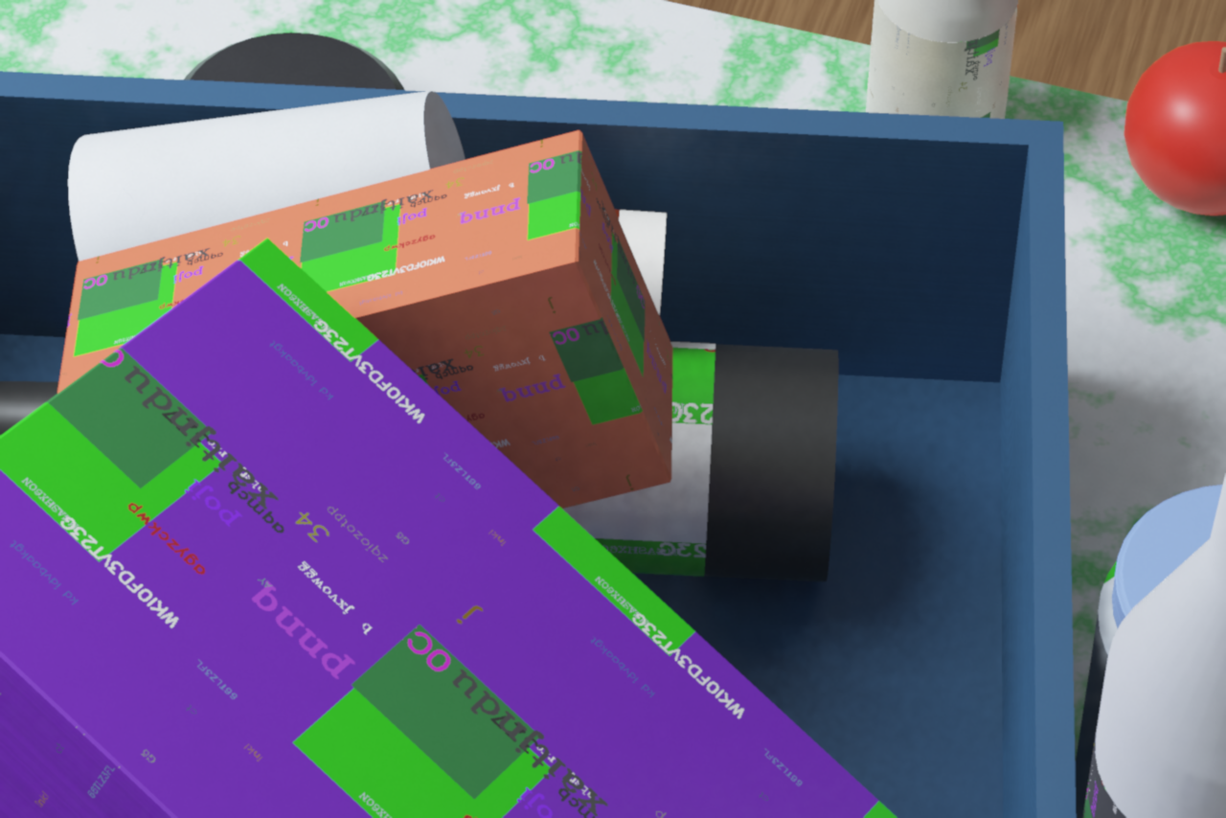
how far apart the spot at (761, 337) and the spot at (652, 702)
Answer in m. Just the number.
0.31

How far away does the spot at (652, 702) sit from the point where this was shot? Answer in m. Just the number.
1.39

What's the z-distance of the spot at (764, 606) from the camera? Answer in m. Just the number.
1.62

